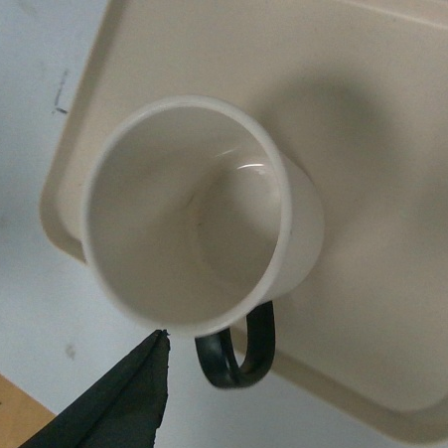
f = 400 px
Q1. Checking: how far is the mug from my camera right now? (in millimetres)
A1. 251 mm.

